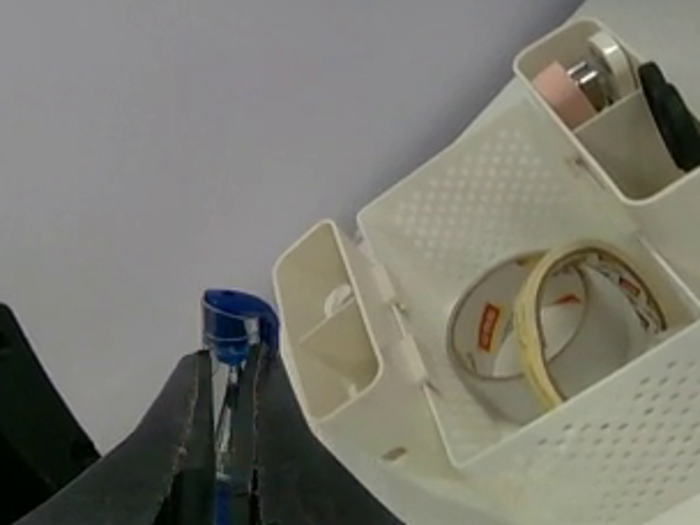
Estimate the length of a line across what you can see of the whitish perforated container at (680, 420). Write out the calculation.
Physical size ≈ 22.2 cm
Edge pixels: (444, 153), (645, 519)
Size in the image = √((645 - 444)² + (519 - 153)²) = 418 px
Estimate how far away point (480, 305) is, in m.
0.52
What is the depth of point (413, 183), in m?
0.53
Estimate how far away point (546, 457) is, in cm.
37.8
